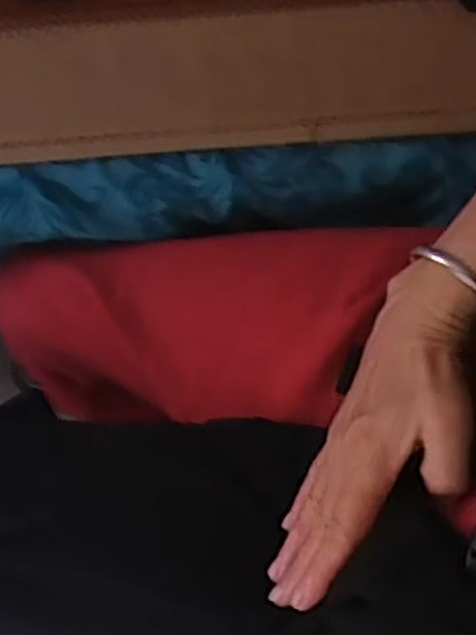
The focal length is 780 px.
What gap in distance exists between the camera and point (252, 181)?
22.07 inches

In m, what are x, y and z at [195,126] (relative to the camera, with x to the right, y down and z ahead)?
(-0.031, -0.138, 0.550)

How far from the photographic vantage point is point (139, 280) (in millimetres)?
546

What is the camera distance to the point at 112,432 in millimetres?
509

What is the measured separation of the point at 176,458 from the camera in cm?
48.5

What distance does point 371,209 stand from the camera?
579 mm

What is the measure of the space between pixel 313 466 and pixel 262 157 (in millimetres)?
231

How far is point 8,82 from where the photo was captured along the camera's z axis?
0.543 metres

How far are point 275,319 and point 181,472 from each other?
0.113m

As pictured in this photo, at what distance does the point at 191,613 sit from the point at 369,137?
346 mm

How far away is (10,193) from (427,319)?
30.3 centimetres

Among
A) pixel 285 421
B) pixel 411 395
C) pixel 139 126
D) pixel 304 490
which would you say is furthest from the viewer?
pixel 139 126

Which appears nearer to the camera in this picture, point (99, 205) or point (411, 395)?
point (411, 395)

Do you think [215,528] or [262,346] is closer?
[215,528]

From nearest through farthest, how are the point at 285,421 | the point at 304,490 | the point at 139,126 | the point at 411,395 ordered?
1. the point at 411,395
2. the point at 304,490
3. the point at 285,421
4. the point at 139,126

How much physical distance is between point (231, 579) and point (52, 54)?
1.247 feet

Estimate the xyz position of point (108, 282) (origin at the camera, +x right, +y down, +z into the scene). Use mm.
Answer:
(-94, -25, 555)

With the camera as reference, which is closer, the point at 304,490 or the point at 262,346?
the point at 304,490

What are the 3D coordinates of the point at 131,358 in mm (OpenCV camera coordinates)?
(-76, 29, 549)

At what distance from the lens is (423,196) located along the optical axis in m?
0.584

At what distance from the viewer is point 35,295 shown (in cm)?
58.9

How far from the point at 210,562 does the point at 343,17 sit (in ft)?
1.324

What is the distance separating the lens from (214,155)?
1.817 feet
